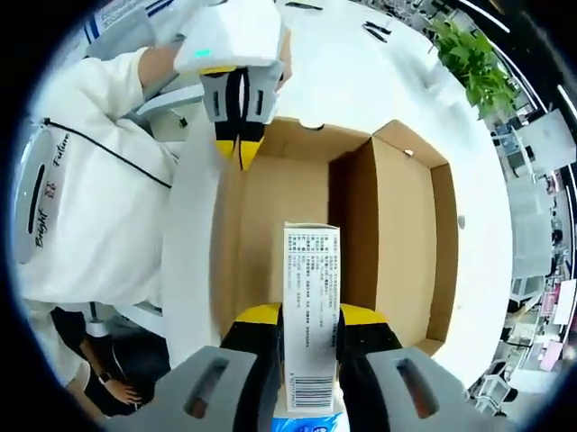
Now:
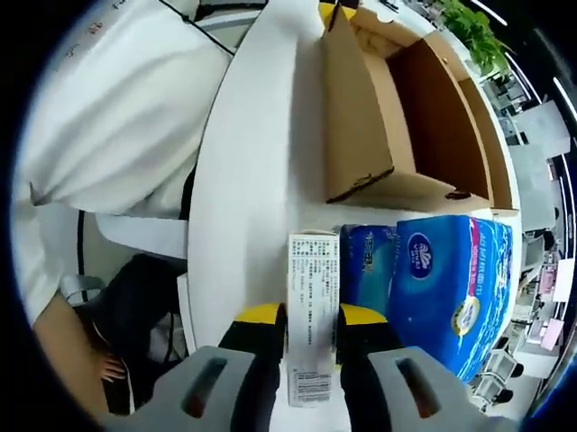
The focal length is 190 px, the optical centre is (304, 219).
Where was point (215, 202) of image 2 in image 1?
[176, 338]
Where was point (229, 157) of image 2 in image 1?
[178, 315]
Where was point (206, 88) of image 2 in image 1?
[155, 239]
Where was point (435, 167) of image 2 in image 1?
hidden
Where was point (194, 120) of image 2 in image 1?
[155, 263]
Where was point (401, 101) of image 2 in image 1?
hidden
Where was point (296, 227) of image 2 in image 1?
hidden
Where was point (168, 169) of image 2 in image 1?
[149, 291]
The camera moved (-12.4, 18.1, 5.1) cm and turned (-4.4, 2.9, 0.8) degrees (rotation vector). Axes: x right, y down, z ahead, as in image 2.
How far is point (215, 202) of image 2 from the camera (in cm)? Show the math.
Same point in image 1: (176, 338)
Lens distortion: too large to triangulate
Depth by eye ≈ 14.7 cm
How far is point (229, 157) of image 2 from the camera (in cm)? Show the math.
Same point in image 1: (178, 315)
Lens distortion: too large to triangulate
Depth by eye ≈ 15.3 cm
